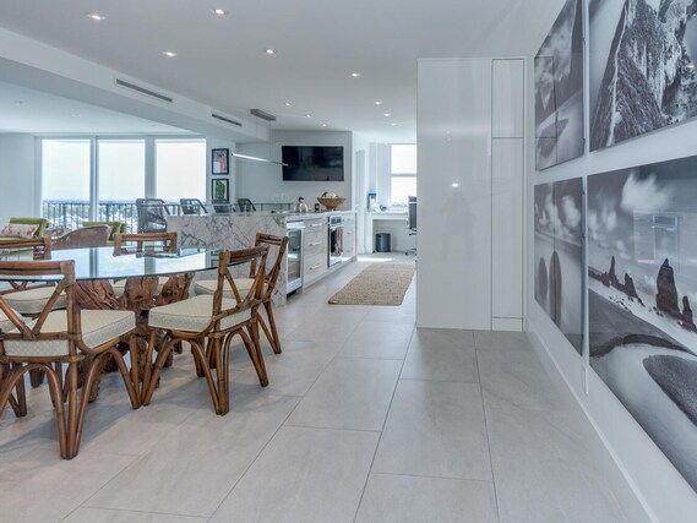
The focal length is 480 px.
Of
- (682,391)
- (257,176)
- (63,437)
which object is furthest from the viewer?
(257,176)

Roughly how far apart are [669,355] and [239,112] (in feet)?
24.8

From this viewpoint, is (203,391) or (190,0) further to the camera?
(190,0)

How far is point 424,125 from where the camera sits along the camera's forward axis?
13.9 feet

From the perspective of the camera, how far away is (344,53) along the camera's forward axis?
4641 mm

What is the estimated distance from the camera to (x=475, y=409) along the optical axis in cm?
250

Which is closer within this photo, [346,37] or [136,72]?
[346,37]

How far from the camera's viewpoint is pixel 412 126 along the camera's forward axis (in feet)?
29.2

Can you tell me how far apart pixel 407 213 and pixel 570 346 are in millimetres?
8543

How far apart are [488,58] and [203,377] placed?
3413mm

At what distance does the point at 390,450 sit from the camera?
2.08 metres

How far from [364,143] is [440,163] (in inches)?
264

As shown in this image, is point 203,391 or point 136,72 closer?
point 203,391

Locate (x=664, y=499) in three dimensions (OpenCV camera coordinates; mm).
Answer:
(896, 674, 1360)

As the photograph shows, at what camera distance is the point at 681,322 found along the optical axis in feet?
3.89

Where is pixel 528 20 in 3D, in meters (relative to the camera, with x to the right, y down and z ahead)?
(1.30, -1.74, 3.48)

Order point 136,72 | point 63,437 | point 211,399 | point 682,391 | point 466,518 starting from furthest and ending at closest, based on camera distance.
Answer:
point 136,72, point 211,399, point 63,437, point 466,518, point 682,391

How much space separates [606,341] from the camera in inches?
71.0

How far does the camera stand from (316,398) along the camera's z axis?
2.67 meters

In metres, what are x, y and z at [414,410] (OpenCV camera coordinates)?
(0.34, 0.77, 2.50)

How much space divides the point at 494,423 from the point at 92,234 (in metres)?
4.52

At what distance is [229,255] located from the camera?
7.83ft

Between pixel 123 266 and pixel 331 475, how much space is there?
159 centimetres
